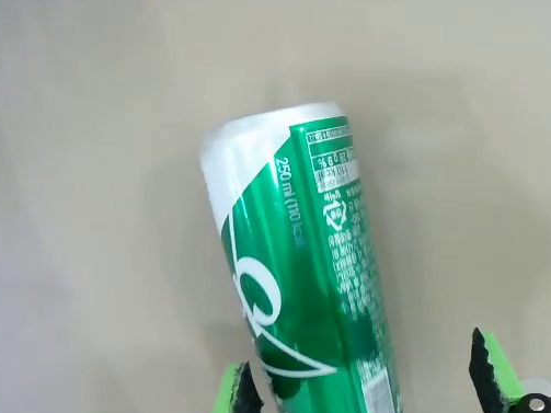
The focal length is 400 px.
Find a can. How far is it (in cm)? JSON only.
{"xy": [280, 170], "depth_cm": 11.0}
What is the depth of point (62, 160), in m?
0.15
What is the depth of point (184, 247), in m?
0.17
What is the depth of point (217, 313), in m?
0.17
